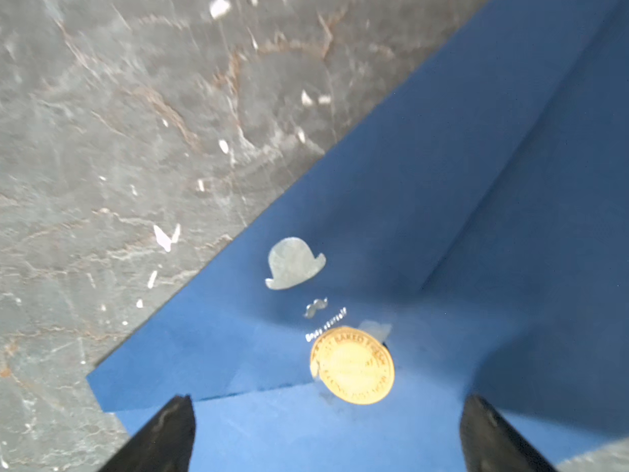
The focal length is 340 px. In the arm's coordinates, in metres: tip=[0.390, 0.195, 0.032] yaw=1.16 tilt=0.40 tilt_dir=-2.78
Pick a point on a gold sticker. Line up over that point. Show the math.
Gold sticker: pixel (351, 366)
Where the gripper would land: (350, 372)
Gap right in the picture ≈ 0.001 m
Gap up in the picture ≈ 0.003 m
Picture right, in the arm's axes = (cos(yaw), sin(yaw)) = (cos(1.16), sin(1.16)) = (0.399, 0.917)
Picture up, in the arm's axes = (-sin(yaw), cos(yaw)) = (-0.917, 0.399)
Move = gap right × picture right + gap up × picture up = 0.001 × (0.399, 0.917) + 0.003 × (-0.917, 0.399) = (-0.002, 0.002) m
Target = tip + move = (0.390, 0.195) + (-0.002, 0.002) = (0.388, 0.197) m
Distance to move = √((-0.002)² + 0.002²) = 0.003 m
Lined up before the move (within 0.02 m)? 0.003 < 0.02, so yes
